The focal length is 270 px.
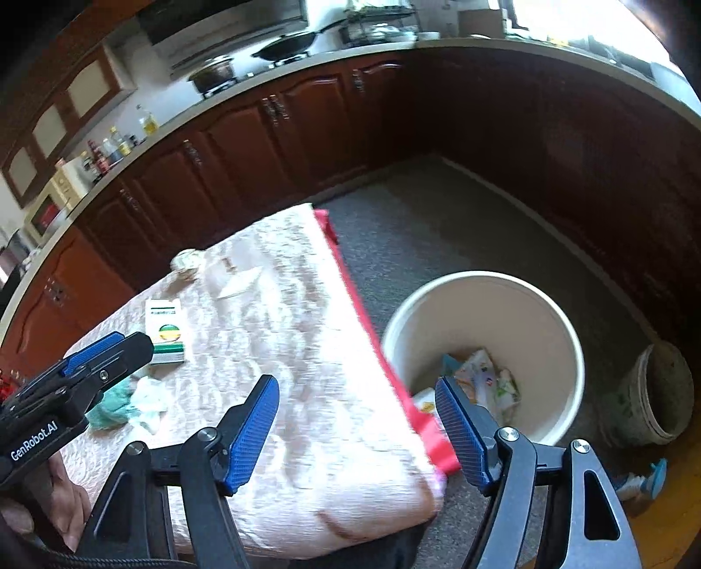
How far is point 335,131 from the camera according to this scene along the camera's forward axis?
3.763 feet

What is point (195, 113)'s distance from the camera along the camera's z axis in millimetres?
797

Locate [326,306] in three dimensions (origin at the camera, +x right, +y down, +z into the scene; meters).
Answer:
(-0.027, -0.005, 0.272)

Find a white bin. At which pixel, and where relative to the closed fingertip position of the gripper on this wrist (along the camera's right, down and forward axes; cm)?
[565,333], offset (28.8, -0.6, 15.4)

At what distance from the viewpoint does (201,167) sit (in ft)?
3.284

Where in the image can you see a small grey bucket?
[657,394]

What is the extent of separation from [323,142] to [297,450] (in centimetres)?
137.8

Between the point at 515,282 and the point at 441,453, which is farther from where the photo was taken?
the point at 515,282

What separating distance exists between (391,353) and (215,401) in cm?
21.3

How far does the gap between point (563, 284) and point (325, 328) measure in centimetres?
98.2

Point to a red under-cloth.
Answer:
(364, 324)

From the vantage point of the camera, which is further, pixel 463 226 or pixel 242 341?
pixel 463 226

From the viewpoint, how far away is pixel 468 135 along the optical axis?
1.061 metres

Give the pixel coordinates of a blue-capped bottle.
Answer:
(644, 482)

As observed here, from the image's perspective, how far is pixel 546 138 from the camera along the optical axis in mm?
661

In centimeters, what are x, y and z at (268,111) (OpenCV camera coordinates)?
(-38.2, -91.0, 94.5)

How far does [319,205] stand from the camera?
4.690 ft

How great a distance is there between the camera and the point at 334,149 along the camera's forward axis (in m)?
1.221

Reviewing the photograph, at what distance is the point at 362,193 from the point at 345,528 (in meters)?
1.505

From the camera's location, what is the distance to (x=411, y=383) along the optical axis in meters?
0.483

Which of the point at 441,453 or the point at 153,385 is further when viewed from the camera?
the point at 153,385
